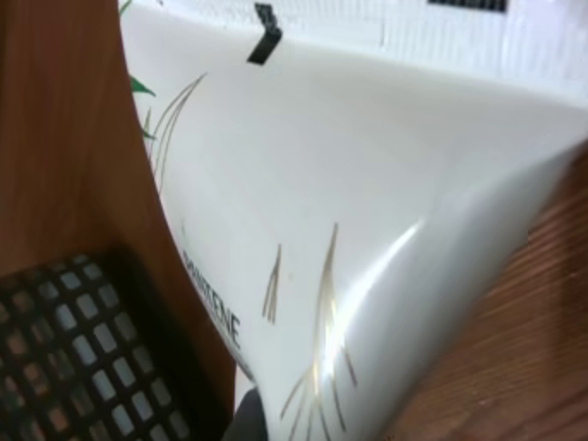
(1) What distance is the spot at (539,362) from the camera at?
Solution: 29.3 cm.
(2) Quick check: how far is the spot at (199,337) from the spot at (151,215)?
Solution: About 13.0 cm, straight-line.
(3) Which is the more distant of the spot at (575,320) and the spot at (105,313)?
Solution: It's the spot at (105,313).
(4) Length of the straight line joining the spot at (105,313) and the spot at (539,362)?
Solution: 38.4 cm
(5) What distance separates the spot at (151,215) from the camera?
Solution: The camera is 52.8 cm from the spot at (151,215).
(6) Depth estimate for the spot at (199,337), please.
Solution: It's 55.4 cm away.
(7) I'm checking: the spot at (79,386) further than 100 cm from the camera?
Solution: Nope.
